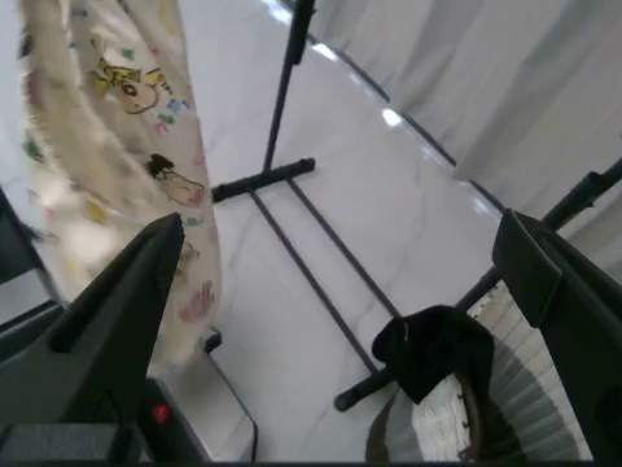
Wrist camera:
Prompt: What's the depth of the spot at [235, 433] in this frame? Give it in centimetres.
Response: 74.1 cm

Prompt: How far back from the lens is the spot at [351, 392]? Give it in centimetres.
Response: 104.6 cm

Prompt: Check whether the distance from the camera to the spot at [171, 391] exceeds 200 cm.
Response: nope

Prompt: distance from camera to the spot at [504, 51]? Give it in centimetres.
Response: 139.7 cm

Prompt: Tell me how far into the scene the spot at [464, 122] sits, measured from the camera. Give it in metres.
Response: 1.612 m

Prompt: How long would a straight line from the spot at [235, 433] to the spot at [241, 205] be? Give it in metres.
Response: 0.740 m

